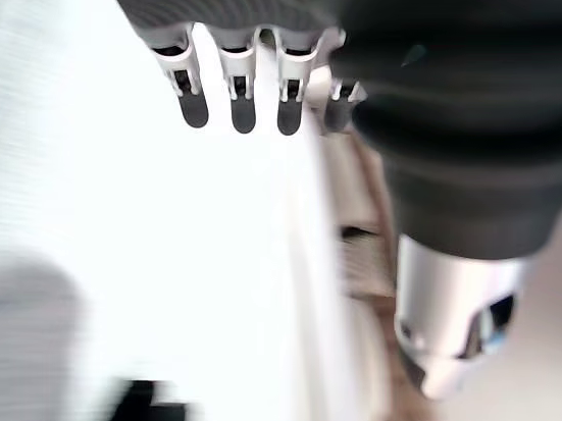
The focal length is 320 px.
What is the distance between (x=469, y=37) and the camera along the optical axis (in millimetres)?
65

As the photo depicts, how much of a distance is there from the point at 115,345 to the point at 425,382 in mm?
274

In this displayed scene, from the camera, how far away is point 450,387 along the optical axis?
18.3cm

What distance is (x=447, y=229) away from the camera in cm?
10.7

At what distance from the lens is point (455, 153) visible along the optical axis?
0.08m

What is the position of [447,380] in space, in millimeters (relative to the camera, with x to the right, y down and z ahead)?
(95, 98, 178)

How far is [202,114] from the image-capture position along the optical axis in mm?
195

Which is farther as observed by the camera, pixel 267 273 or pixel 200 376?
pixel 267 273

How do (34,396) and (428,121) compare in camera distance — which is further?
(34,396)

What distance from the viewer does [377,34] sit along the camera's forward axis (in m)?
0.07

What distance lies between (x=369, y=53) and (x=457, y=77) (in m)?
0.02

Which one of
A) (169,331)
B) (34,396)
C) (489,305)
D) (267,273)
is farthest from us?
(267,273)

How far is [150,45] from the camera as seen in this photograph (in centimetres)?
10.8

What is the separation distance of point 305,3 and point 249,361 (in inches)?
20.81

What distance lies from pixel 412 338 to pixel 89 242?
11.87 inches

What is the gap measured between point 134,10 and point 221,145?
49.9cm

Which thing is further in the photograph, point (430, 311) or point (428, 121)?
point (430, 311)

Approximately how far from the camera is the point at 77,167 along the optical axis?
33.1cm

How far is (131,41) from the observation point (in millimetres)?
437

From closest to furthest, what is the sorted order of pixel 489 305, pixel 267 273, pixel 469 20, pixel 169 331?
1. pixel 469 20
2. pixel 489 305
3. pixel 169 331
4. pixel 267 273

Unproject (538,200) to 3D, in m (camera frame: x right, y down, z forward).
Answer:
(0.071, -0.003, 0.088)

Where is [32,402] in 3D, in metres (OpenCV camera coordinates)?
(-0.200, 0.154, 0.242)

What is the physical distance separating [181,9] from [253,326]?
1.741 feet
